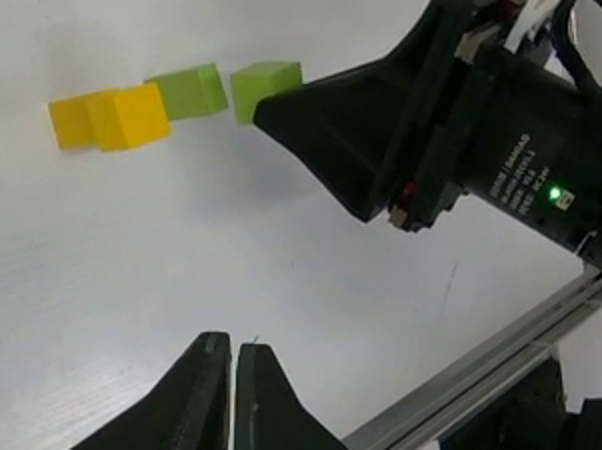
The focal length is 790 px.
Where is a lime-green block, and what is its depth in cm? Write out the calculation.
Location: (259, 81)
Opposite edges: (235, 103), (289, 62)
Span in the image = sqrt((289 - 235)^2 + (103 - 62)^2) = 68 px
Actual span ≈ 3.3 cm
Distance from the camera = focal length * actual span / span in the image = 790 * 3.3 / 68 = 38.3 cm
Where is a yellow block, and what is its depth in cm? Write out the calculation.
Location: (127, 119)
Opposite edges: (92, 126), (162, 106)
Span in the image = sqrt((162 - 92)^2 + (126 - 106)^2) = 73 px
Actual span ≈ 3.4 cm
Distance from the camera = focal length * actual span / span in the image = 790 * 3.4 / 73 = 36.8 cm
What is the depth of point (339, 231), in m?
0.555
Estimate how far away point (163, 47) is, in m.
0.447
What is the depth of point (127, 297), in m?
0.439
